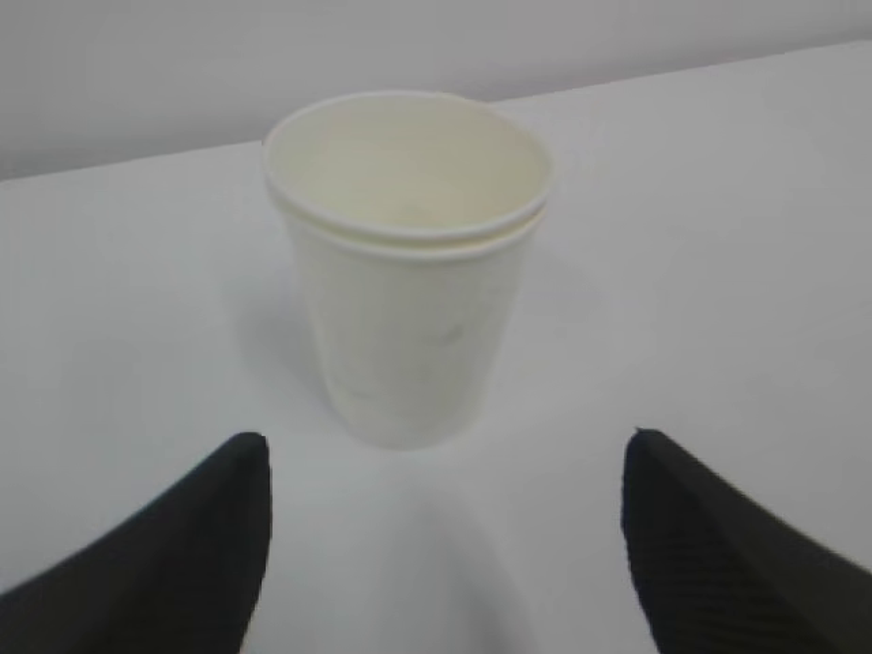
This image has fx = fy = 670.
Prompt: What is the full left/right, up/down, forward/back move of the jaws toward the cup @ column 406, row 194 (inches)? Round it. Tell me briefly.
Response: 0in left, 1in up and 4in forward in the gripper frame.

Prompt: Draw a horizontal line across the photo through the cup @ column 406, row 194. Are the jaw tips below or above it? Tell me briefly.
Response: In the photo, the jaw tips are below the cup @ column 406, row 194.

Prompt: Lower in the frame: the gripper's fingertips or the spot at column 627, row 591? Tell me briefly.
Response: In the frame, the spot at column 627, row 591 appears lower than the gripper's fingertips.

